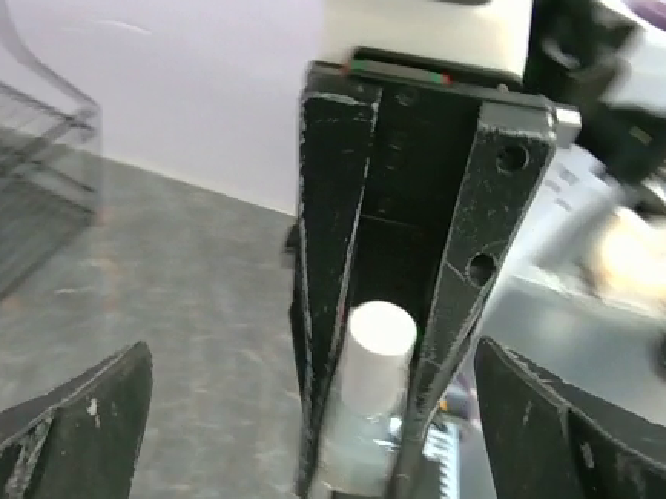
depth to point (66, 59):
30.4 inches
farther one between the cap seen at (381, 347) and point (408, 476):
Point (408, 476)
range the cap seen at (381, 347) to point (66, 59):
30.5 inches
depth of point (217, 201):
32.0 inches
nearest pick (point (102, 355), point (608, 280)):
Point (102, 355)
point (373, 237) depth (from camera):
8.1 inches
